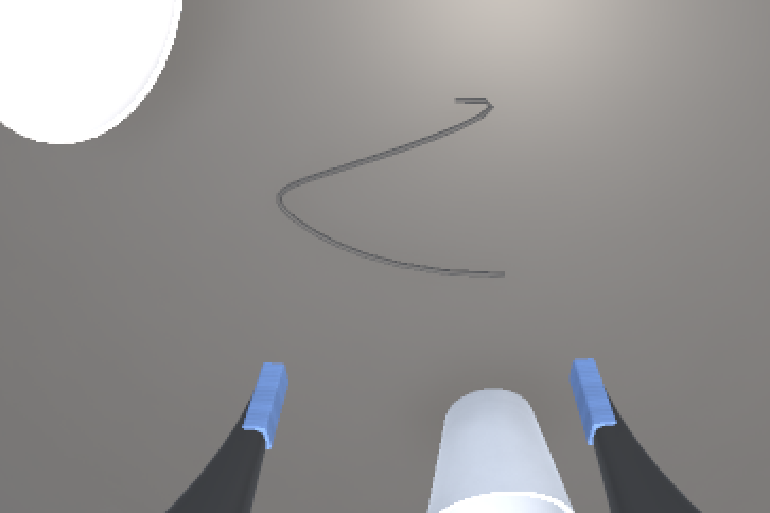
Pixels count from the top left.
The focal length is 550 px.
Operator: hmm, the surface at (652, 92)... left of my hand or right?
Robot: Pretty sure it's right.
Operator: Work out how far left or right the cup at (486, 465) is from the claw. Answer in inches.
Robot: Close to 1.3 in right.
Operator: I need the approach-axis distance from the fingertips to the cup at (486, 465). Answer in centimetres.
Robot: Estimated 7.7 cm.
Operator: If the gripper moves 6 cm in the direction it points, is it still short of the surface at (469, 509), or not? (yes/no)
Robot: yes
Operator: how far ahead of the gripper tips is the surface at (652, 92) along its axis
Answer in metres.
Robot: Something like 0.161 m.
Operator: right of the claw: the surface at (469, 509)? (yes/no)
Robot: yes
